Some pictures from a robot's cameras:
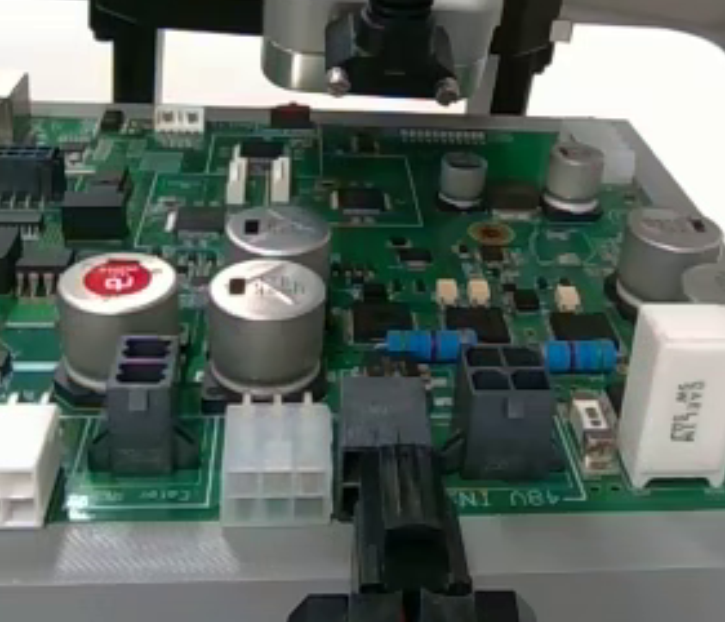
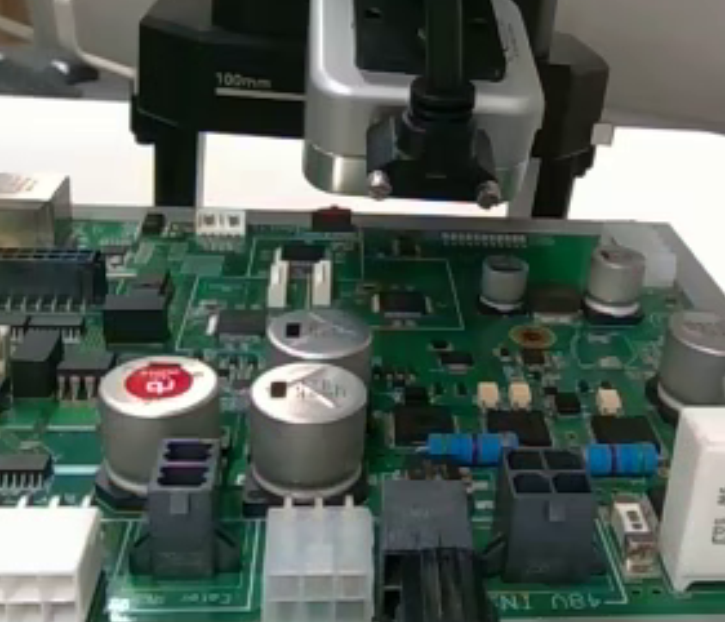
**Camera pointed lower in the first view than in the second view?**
yes

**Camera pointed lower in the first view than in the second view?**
yes

